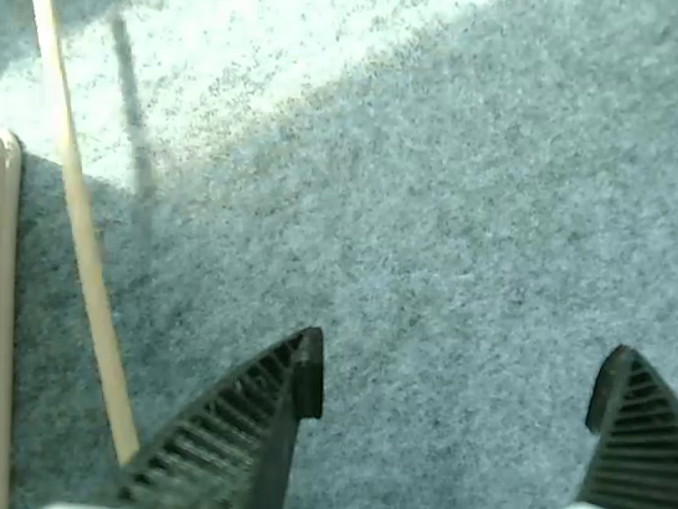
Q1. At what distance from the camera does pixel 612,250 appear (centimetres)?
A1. By my estimate, pixel 612,250 is 14.3cm from the camera.

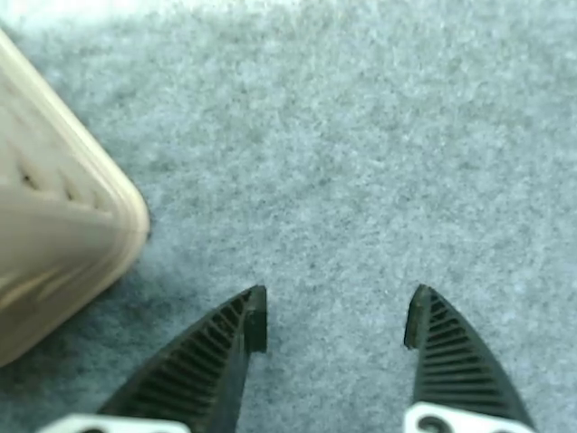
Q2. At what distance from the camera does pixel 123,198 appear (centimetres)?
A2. By my estimate, pixel 123,198 is 12.2cm from the camera.

